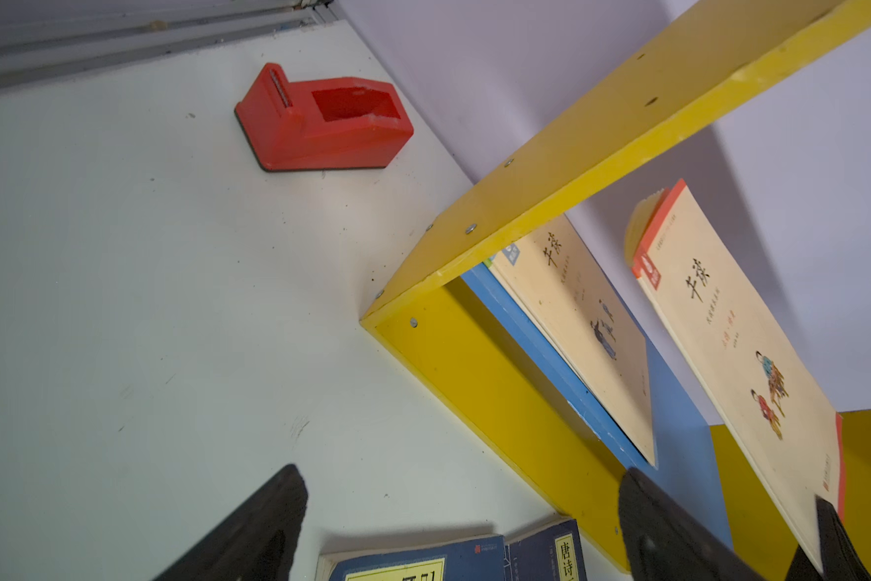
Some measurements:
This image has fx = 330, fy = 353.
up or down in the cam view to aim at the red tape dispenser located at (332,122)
Up
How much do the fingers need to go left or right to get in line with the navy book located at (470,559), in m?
0.008 m to the right
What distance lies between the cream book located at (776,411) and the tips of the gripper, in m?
0.291 m
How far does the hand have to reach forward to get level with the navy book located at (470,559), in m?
0.107 m
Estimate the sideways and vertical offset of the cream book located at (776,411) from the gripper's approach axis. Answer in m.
0.242 m to the right, then 0.103 m down
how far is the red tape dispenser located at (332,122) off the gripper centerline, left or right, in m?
0.118 m to the left
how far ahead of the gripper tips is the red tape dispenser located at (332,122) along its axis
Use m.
0.273 m
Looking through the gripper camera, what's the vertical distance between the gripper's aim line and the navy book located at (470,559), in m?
0.258 m down
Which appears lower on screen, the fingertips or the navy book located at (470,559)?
The navy book located at (470,559)
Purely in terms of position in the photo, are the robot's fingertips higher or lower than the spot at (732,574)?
Higher
